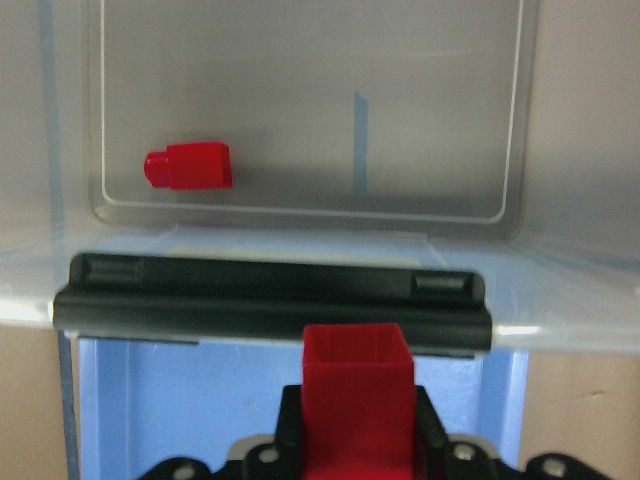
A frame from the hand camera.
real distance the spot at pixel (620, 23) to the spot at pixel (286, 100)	214 mm
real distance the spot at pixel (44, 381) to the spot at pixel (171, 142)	222 mm
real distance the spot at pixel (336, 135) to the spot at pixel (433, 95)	77 mm
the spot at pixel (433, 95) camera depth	343 mm
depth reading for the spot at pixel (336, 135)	347 mm
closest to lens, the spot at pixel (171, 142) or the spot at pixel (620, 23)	the spot at pixel (620, 23)
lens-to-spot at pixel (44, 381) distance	377 mm
